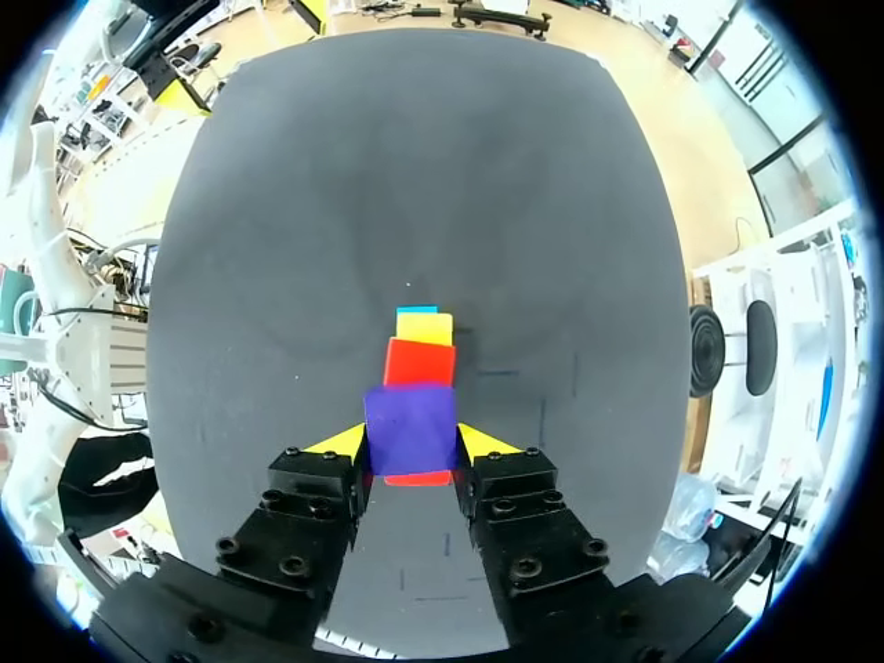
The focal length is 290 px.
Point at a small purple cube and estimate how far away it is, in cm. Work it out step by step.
Location: (409, 420)
Endpoints: (367, 432), (457, 425)
Span in pixels = √((457 − 367)² + (432 − 425)²) = 90 px
Real span ≈ 3.3 cm
Depth = focal length × real span / span in pixels = 290 × 3.3 / 90 = 10.6 cm
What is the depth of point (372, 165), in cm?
26.5
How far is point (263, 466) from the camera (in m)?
0.234
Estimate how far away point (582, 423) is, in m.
0.236
